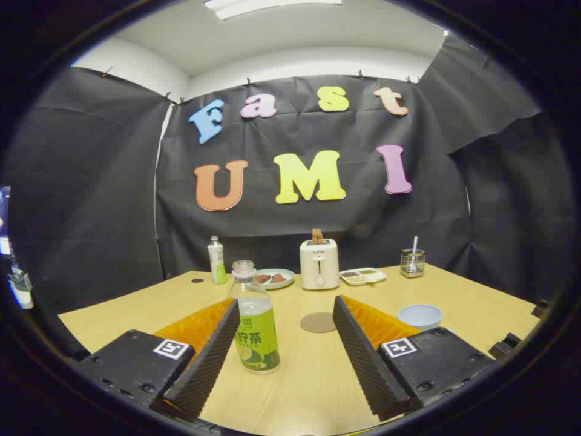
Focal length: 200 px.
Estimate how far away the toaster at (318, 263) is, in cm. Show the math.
Physical size ≈ 11.6 cm
Edges: (300, 265), (337, 263)
Size in pixels = √((337 - 300)² + (265 - 263)²) = 37 px
Depth = focal length × physical size / size in pixels = 200 × 11.6 / 37 = 62.7 cm
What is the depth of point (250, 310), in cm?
19.7
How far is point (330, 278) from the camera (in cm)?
56.8
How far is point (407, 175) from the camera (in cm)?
84.3
